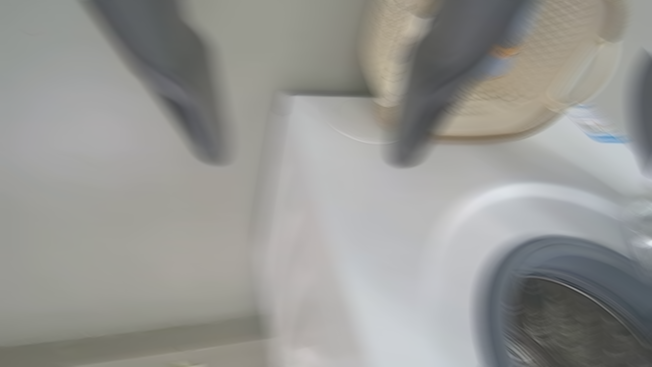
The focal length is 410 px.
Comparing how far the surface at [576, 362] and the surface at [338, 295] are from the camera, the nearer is the surface at [338, 295].
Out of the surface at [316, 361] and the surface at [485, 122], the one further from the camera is the surface at [485, 122].
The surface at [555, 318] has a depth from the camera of 64.9 cm.
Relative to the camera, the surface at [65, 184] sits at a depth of 65.6 cm.
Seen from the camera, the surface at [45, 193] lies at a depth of 66.1 cm.
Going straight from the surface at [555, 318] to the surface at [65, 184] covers 82.0 cm.
